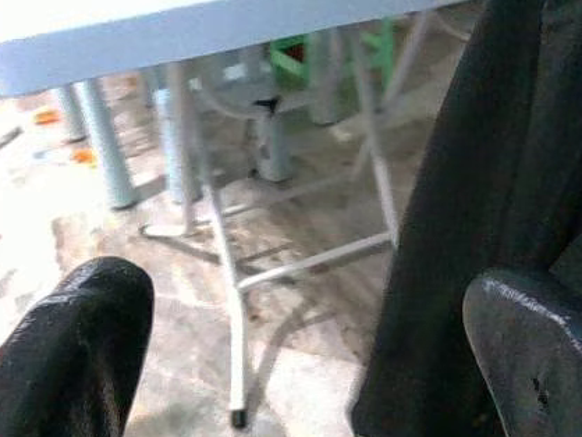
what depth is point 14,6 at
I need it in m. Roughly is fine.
Looks like 0.45 m.
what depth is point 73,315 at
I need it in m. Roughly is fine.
Looks like 0.07 m.
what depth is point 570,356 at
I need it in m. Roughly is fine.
Looks like 0.07 m.
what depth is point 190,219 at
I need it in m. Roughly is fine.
Looks like 1.12 m.
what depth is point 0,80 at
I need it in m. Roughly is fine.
Looks like 0.40 m.
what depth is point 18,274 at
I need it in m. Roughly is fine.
Looks like 1.26 m.
